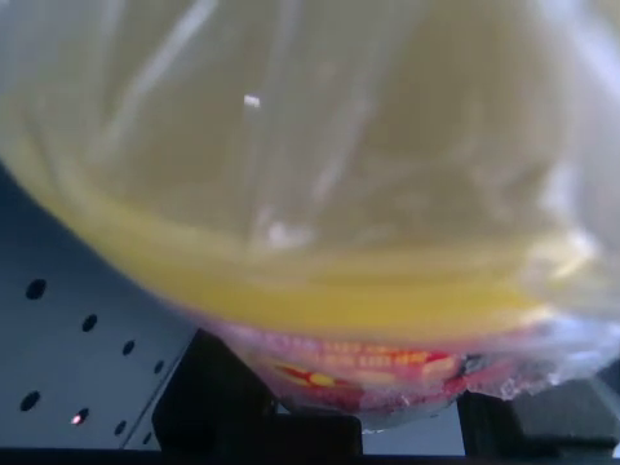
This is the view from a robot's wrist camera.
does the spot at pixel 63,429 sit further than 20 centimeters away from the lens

No.

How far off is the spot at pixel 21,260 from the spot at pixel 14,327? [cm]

I get 2 centimeters.

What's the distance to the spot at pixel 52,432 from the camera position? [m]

0.13 meters from the camera.

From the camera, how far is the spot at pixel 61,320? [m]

Roughly 0.12 meters from the viewpoint.

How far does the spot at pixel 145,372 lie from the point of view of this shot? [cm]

I'd estimate 16 centimeters.

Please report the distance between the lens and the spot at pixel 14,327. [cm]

That's 10 centimeters.

